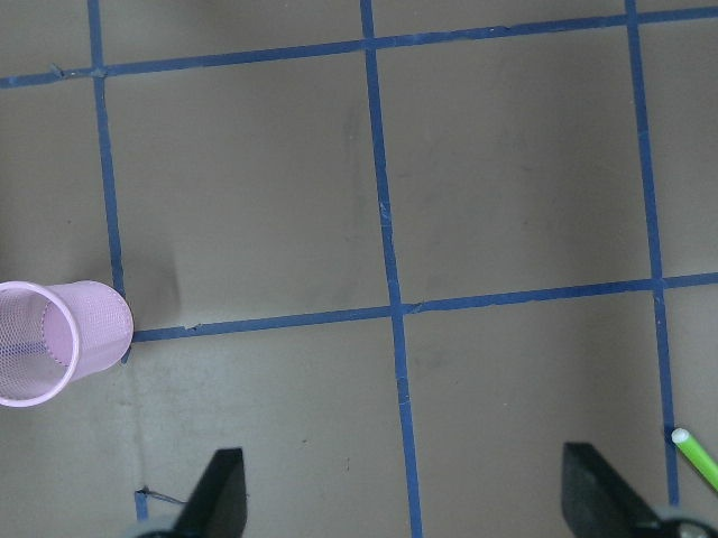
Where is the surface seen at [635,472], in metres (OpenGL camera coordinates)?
(0.251, -0.186, -0.475)

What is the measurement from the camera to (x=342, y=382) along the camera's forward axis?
472mm

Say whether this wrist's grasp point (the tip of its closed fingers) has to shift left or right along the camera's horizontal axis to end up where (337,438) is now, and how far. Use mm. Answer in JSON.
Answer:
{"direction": "left", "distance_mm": 34}

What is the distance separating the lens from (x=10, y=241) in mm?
467

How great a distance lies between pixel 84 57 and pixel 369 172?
27.4cm

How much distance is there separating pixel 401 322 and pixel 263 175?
0.181 metres

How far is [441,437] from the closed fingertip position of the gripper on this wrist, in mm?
334

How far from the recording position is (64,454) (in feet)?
1.547

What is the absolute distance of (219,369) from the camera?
0.471 meters

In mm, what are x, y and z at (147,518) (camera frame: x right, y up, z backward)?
(-195, -227, -474)

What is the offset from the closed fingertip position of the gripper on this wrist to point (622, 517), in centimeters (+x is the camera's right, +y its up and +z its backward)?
(4.4, 0.5, 5.0)

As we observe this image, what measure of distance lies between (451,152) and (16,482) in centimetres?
49.6

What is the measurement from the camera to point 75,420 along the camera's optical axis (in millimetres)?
471

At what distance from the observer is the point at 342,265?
470 mm

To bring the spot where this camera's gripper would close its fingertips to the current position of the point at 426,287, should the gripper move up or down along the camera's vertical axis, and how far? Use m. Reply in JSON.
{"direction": "up", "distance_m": 0.041}

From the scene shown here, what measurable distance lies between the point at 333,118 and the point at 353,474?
323 mm

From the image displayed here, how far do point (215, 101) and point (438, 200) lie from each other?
217 millimetres

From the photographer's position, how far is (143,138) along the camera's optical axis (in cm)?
46.6

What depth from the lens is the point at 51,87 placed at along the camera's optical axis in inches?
18.30

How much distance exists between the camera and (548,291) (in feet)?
1.546

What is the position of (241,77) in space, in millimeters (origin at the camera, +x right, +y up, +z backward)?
(-107, 171, -466)

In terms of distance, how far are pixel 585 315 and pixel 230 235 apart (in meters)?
0.328
